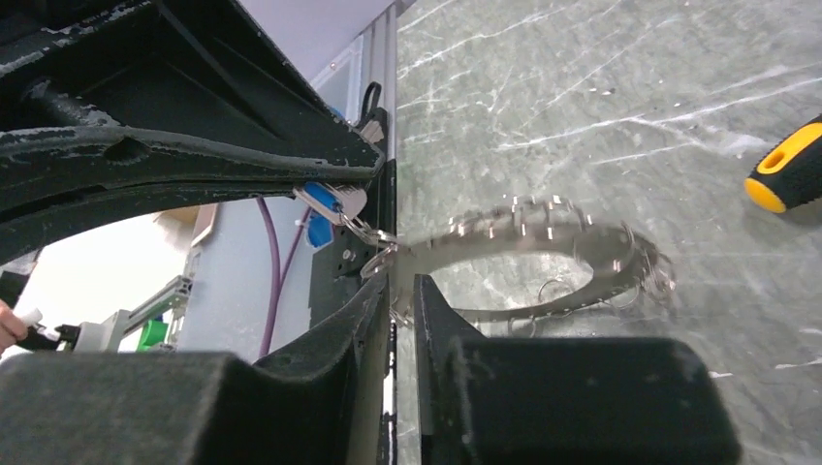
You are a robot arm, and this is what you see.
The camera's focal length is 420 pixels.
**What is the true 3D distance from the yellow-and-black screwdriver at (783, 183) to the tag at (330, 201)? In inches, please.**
The distance from the yellow-and-black screwdriver at (783, 183) to the tag at (330, 201) is 7.7 in.

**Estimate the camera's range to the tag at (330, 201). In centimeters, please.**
The tag at (330, 201) lies at roughly 14.2 cm from the camera.

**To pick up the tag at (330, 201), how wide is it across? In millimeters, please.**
The tag at (330, 201) is approximately 11 mm in width.

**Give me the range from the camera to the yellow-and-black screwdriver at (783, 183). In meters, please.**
In this image, the depth of the yellow-and-black screwdriver at (783, 183) is roughly 0.183 m.

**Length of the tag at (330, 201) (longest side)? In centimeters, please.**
Measured along its longest side, the tag at (330, 201) is about 2.0 cm.

